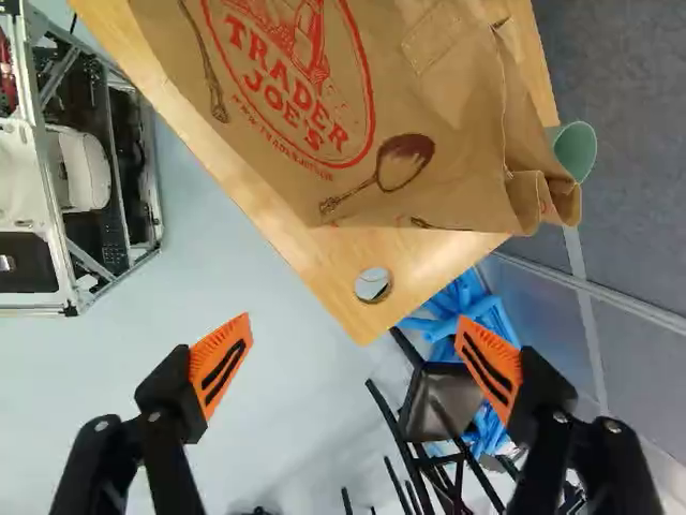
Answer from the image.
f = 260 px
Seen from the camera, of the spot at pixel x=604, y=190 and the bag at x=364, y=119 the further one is the spot at pixel x=604, y=190.
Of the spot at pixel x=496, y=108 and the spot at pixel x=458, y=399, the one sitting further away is the spot at pixel x=458, y=399.
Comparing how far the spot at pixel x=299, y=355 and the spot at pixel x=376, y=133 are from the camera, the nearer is the spot at pixel x=376, y=133.
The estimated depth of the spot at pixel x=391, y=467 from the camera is 179.4 centimeters.
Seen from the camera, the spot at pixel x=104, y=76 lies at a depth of 57.4 centimeters.
